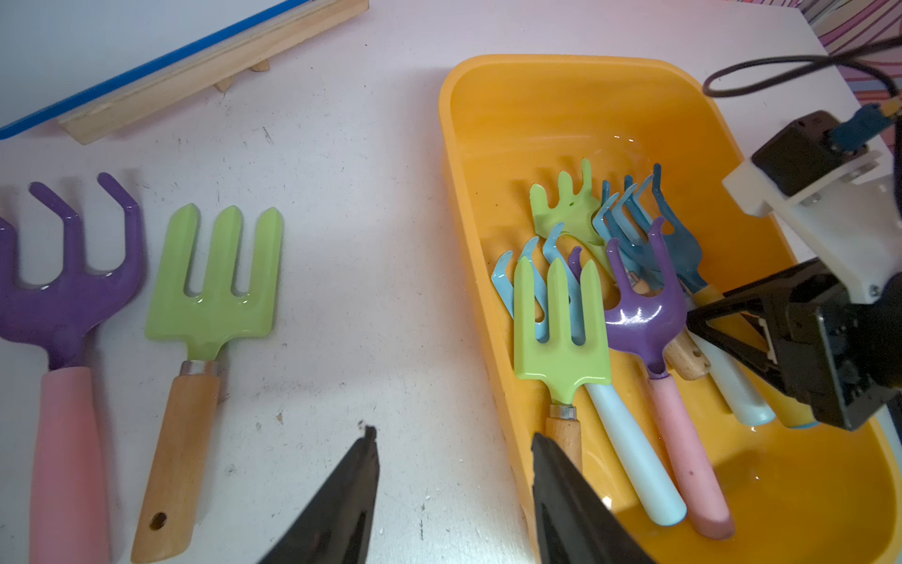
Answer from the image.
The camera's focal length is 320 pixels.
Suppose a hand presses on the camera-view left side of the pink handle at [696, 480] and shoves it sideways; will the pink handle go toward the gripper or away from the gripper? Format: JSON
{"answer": "away from the gripper"}
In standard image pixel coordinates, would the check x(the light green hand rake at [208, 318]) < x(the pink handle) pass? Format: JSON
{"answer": "yes"}
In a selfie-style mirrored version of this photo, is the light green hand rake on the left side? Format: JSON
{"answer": "no"}
